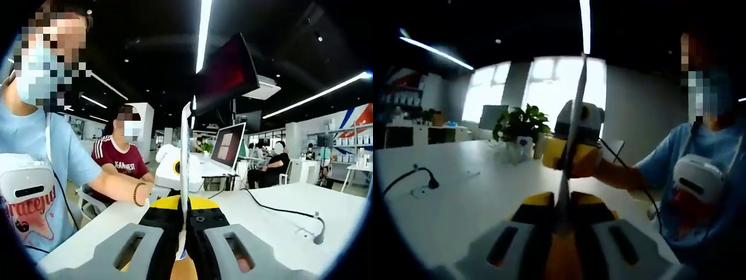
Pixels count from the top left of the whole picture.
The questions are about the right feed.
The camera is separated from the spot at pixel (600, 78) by 240 cm.
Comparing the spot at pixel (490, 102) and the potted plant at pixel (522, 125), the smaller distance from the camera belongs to the potted plant at pixel (522, 125).
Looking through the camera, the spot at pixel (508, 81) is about 268 cm away.
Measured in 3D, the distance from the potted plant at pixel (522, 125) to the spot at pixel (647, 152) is 254 cm.
